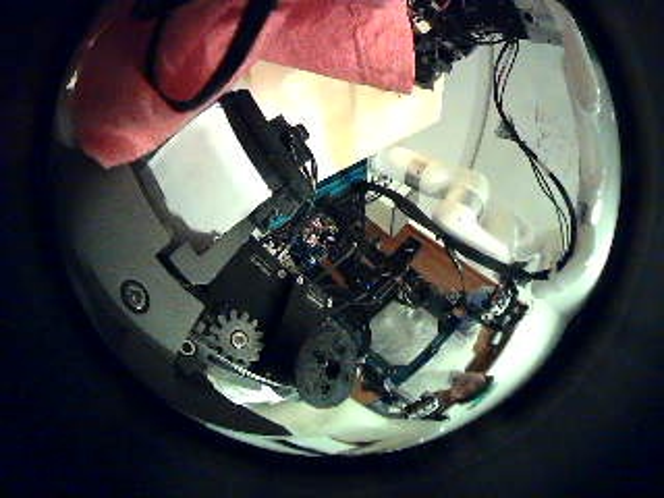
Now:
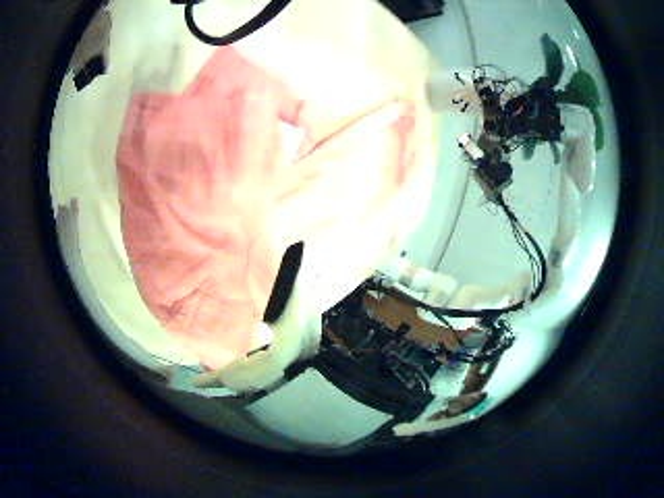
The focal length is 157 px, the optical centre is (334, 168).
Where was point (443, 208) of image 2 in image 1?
[461, 128]
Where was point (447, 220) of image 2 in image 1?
[467, 144]
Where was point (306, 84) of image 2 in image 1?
out of view
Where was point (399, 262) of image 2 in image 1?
[402, 153]
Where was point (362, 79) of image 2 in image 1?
out of view
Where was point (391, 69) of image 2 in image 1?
out of view
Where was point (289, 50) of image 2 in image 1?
out of view
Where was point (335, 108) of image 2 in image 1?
out of view
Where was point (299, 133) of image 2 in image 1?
out of view
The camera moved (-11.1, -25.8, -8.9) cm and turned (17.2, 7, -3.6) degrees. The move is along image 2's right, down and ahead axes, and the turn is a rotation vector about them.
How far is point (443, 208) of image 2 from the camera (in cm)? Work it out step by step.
In image 1: (461, 128)
Lens distortion: too large to triangulate
Estimated depth ~ 107.0 cm
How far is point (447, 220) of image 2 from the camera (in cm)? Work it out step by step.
In image 1: (467, 144)
Lens distortion: too large to triangulate
Estimated depth ~ 105.4 cm
